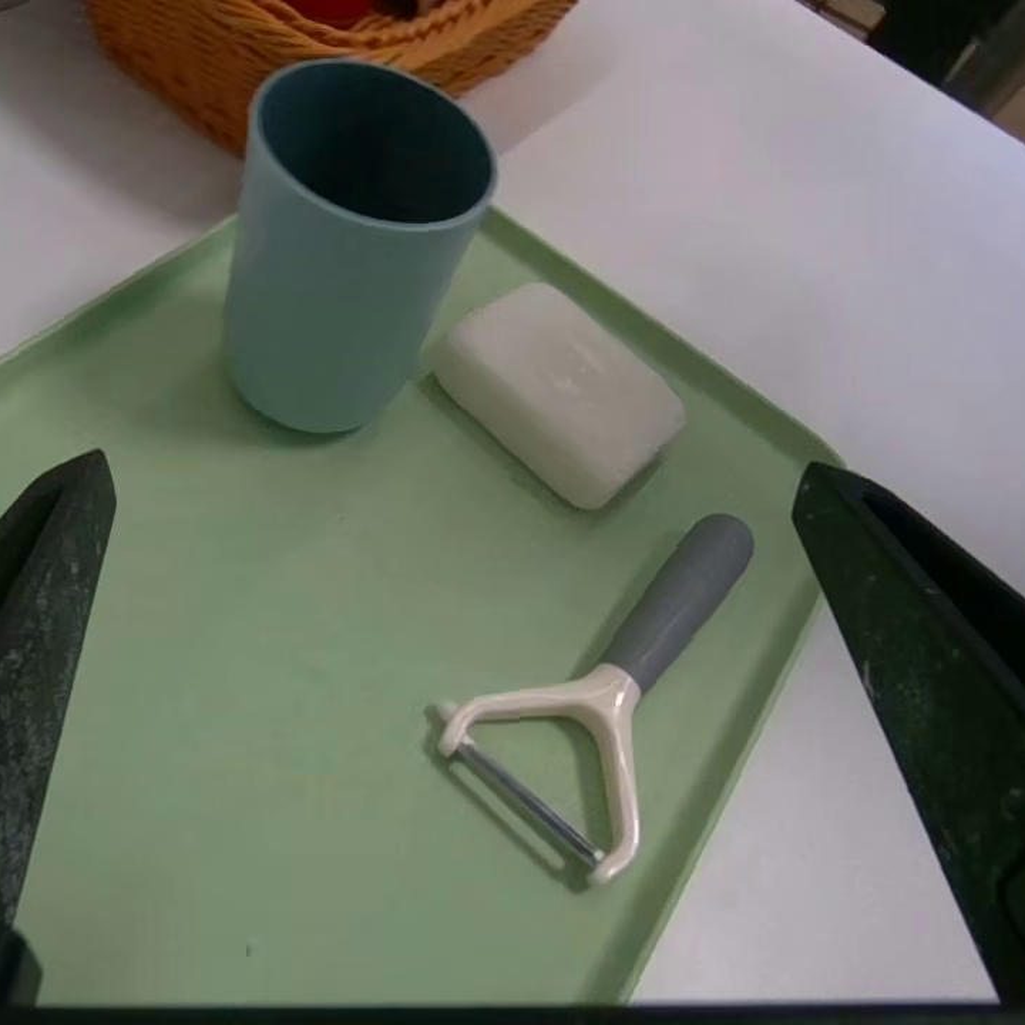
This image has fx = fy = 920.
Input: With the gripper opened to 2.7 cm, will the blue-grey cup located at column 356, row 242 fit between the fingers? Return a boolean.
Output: false
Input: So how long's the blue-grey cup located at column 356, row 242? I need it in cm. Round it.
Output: 12
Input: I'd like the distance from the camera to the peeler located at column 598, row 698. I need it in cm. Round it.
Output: 28
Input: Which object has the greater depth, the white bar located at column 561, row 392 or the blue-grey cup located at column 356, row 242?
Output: white bar
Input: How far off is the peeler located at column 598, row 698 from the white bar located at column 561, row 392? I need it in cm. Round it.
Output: 11
